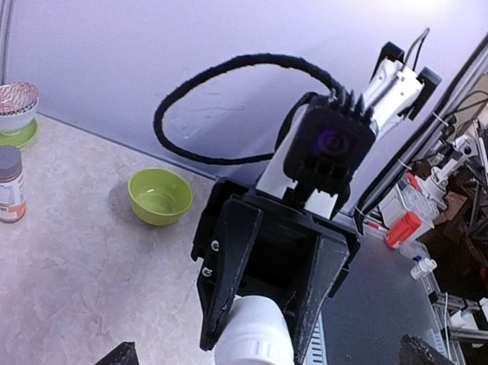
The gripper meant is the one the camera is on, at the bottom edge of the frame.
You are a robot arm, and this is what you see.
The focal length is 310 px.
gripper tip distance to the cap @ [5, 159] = 41.1 cm
